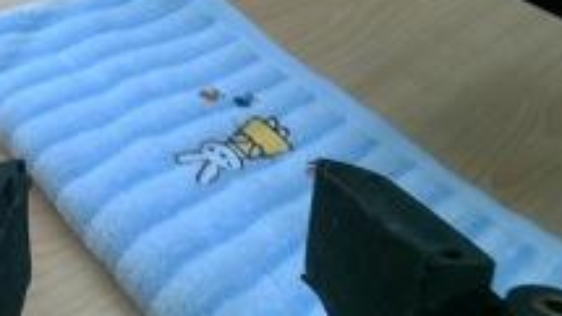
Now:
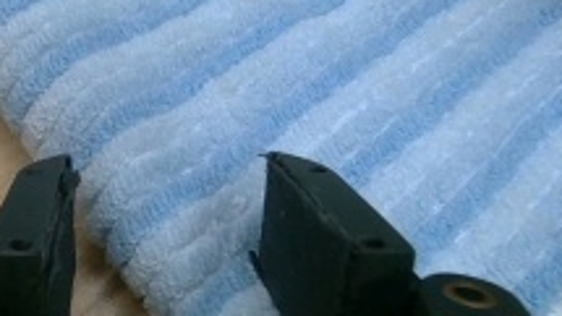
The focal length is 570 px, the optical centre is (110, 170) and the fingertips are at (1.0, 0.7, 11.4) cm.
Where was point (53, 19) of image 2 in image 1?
[164, 237]
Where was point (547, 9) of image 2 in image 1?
[477, 223]
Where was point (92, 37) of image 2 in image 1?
[190, 249]
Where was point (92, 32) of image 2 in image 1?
[189, 245]
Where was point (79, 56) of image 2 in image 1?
[183, 262]
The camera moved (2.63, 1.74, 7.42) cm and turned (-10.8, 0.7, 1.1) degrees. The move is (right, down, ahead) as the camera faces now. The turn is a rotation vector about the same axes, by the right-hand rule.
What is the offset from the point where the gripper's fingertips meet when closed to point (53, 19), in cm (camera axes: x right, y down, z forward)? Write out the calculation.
In image 1: (164, 237)
Lens distortion: small
Without the rotation = (164, 237) rotated by (10.8, -0.7, -1.1) degrees = (157, 128)
Parallax in y = 128 - 19 = 109 px
Pixels from centre = 128 - 170 = -42 px
Depth = (focal length * move down - pixels from centre * move ahead) / parallax = (570 * 1.74 - (-42) * 7.42) / 109 = (991.8 - (-311.64)) / 109 = 1303.44 / 109 = 12.0 cm
Right of the camera = (x - centre x) * depth / focal length = (53 - 110) * 12.0 / 570 = -1.2 cm
Down from the camera = (y - centre y) * depth / focal length = (19 - 170) * 12.0 / 570 = -3.2 cm
From the fingertips = (right, down, depth) - fingertips = (-1.2, -3.2, 12.0) - (1.0, 0.7, 11.4) = (-2.2, -3.9, 0.6) cm
Would the fingertips close on that exact spot? no
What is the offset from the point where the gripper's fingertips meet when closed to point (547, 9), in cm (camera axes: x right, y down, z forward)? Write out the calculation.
In image 1: (477, 223)
Lens distortion: small
Without the rotation = (477, 223) rotated by (10.8, -0.7, -1.1) degrees = (468, 108)
Parallax in y = 108 - 9 = 99 px
Pixels from centre = 108 - 170 = -62 px
Depth = (focal length * move down - pixels from centre * move ahead) / parallax = (570 * 1.74 - (-62) * 7.42) / 99 = (991.8 - (-460.04)) / 99 = 1451.84 / 99 = 14.7 cm
Right of the camera = (x - centre x) * depth / focal length = (547 - 110) * 14.7 / 570 = 11.3 cm
Down from the camera = (y - centre y) * depth / focal length = (9 - 170) * 14.7 / 570 = -4.2 cm
From the fingertips = (right, down, depth) - fingertips = (11.3, -4.2, 14.7) - (1.0, 0.7, 11.4) = (10.3, -4.9, 3.3) cm
Would the fingertips close on that exact spot? no
